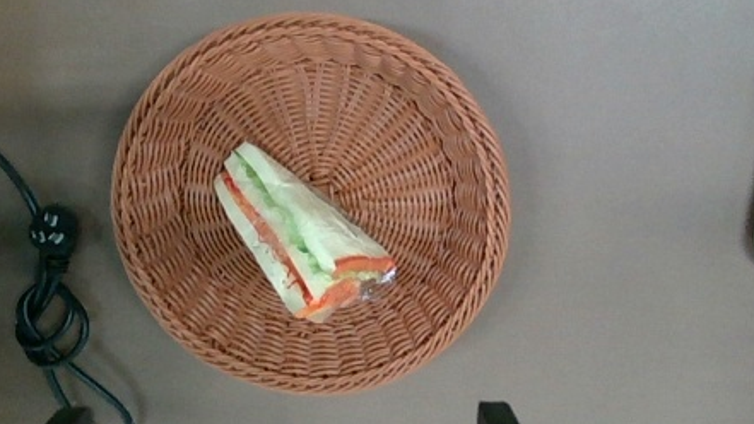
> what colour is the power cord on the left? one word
Black
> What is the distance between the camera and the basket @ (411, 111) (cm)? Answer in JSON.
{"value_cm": 51.3}
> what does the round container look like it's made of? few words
Woven wicker or rattan-like strands
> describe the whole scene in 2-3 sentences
A round brown woven basket sits on a plain grey surface, seen from above, with a wrapped sandwich lying inside it. A black cable with a plug, looped into a knot, lies at the left edge. Small dark parts poke in at the bottom and right edges, and the rest of the surface is clear.
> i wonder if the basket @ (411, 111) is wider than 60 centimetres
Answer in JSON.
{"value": false}
